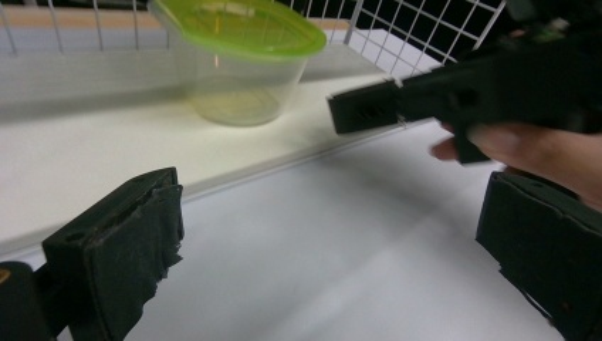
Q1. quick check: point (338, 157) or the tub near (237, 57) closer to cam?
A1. The tub near (237, 57).

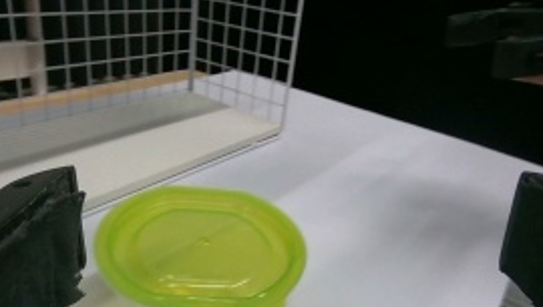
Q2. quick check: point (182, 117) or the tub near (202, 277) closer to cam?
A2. The tub near (202, 277).

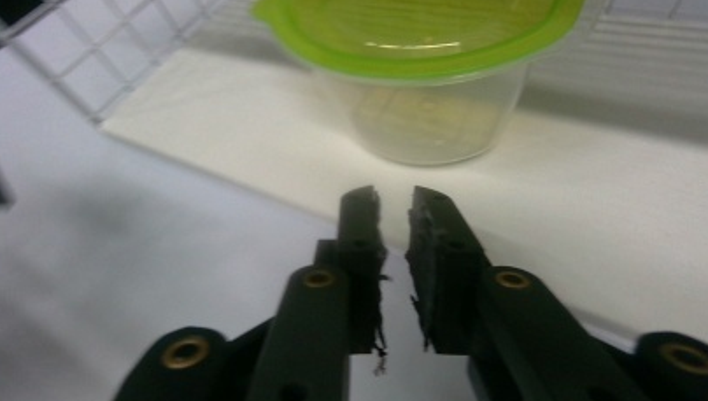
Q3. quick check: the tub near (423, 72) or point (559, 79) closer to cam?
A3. The tub near (423, 72).

